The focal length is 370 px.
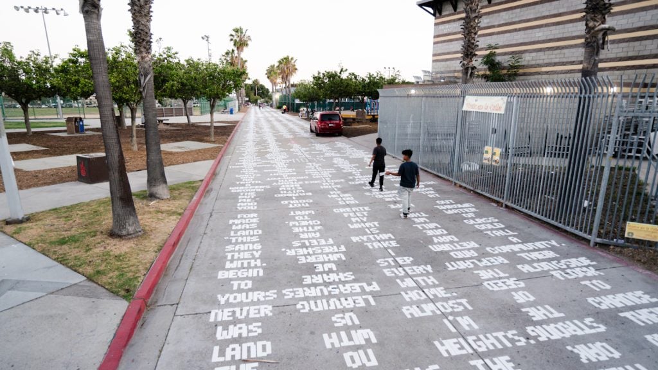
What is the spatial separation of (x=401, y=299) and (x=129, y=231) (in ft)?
17.8

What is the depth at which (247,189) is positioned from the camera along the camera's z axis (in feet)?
38.3

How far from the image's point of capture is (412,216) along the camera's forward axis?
902 cm

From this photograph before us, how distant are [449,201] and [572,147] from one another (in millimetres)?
3414

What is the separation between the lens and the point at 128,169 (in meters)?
13.7

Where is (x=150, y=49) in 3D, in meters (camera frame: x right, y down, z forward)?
(-4.83, -3.67, 9.89)

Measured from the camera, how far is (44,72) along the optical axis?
22.9m

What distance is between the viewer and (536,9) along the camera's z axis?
2167 centimetres

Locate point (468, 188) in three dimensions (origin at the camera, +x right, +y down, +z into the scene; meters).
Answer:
(4.34, 0.11, 11.45)

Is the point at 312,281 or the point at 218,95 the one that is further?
the point at 218,95

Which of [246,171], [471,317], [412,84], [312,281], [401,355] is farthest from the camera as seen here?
[412,84]

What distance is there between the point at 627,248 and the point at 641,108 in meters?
2.64

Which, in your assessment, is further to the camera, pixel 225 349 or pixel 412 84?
pixel 412 84

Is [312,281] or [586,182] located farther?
[586,182]

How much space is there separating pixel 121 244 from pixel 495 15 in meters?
26.3

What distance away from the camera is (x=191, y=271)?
6.27 metres

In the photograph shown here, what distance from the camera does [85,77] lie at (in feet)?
59.5

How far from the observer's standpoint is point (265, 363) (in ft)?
13.3

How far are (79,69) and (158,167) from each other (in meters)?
12.0

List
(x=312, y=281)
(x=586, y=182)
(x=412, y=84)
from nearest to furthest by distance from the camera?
1. (x=312, y=281)
2. (x=586, y=182)
3. (x=412, y=84)

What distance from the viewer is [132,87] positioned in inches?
676

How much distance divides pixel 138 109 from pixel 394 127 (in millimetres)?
46203

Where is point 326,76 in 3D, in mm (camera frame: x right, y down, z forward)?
(-316, -11891, 40031)
